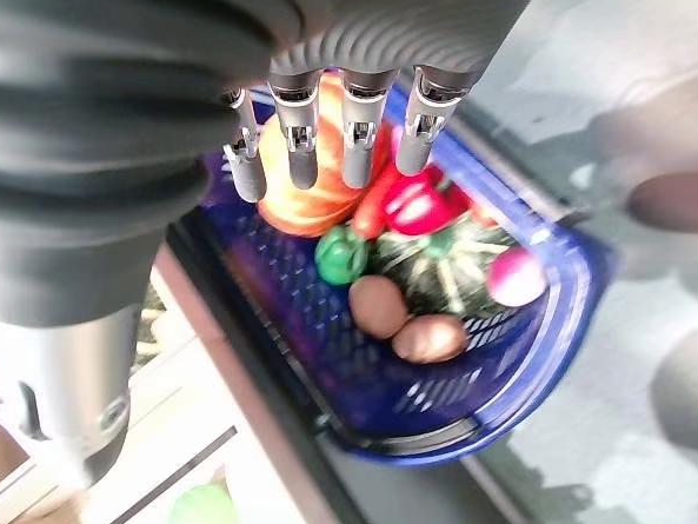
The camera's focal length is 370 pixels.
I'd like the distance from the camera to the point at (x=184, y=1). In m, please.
0.045 meters.
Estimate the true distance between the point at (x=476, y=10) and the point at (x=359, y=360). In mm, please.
458 millimeters.
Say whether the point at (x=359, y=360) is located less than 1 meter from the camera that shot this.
Yes.
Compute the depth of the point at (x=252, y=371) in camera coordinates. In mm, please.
397 millimeters.
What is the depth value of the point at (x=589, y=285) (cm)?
27.6 centimeters.
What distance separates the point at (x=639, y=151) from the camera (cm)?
55.6 centimeters.
